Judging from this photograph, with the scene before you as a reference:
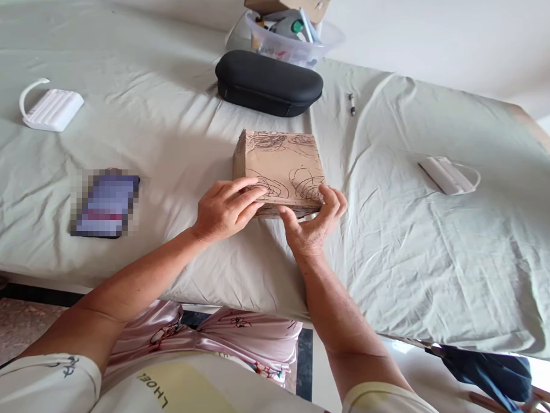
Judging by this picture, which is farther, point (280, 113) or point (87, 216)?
point (280, 113)

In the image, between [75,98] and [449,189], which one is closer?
[75,98]

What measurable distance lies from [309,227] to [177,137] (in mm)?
396

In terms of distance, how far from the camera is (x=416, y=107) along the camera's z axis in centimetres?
86.2

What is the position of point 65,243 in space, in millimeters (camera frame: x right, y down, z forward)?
(-341, 83, 233)

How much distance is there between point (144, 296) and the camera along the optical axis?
0.23m

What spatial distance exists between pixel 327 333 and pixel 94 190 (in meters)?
0.49

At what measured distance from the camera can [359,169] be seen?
57.6cm

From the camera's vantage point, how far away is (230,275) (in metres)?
0.33

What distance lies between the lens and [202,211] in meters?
0.27

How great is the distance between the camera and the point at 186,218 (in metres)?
0.34

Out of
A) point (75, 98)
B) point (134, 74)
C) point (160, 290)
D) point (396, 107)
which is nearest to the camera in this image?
point (160, 290)

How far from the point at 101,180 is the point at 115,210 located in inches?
3.07

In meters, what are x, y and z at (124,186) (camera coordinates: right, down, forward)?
(-0.284, -0.051, 0.303)

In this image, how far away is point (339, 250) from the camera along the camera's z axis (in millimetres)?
435

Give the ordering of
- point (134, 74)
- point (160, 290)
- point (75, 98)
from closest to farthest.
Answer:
point (160, 290)
point (75, 98)
point (134, 74)

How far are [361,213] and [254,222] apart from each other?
25.6cm

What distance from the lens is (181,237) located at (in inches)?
10.62

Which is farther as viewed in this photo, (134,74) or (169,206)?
(134,74)

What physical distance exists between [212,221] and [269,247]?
160 millimetres

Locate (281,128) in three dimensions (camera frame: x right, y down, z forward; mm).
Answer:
(14, -288, 557)

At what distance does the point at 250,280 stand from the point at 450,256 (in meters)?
0.47

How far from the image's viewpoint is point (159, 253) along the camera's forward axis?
25.1cm
